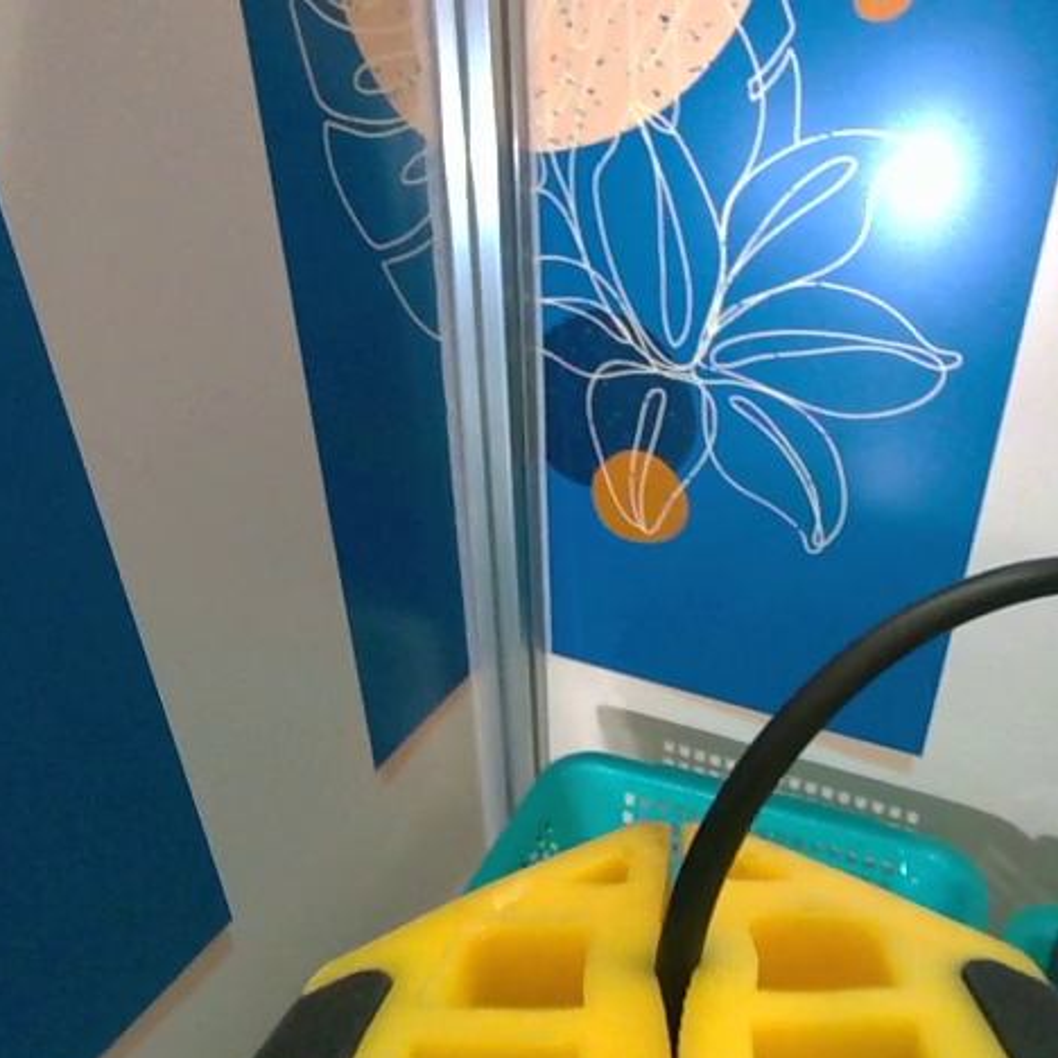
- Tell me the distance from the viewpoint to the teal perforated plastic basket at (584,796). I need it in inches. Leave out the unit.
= 21.6
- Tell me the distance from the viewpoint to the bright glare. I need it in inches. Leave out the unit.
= 15.5
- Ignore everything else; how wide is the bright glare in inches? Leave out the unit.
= 1.5
